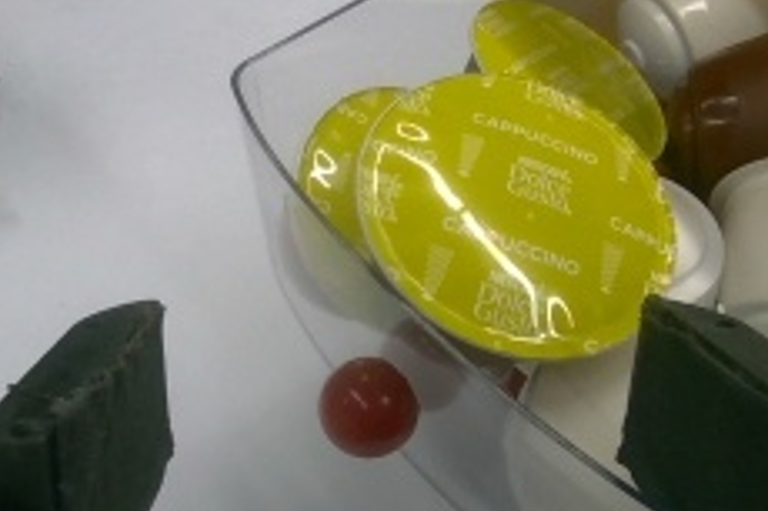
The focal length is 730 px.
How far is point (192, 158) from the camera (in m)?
0.342
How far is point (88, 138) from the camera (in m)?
0.344
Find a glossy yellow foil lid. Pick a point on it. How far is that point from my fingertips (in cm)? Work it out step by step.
Where the fingertips would meet: at (386, 339), depth: about 11.2 cm
Glossy yellow foil lid: at (535, 41), depth: about 16.1 cm
Forward = object depth - fingertip depth = 16.1 - 11.2 = 4.9 cm
Right of the fingertips: about 3.7 cm
Down from the fingertips: about -6.3 cm
Straight-line distance = sqrt(forward^2 + right^2 + down^2) = sqrt(4.9^2 + 3.7^2 + (-6.3)^2) = 8.8 cm
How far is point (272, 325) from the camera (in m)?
0.282
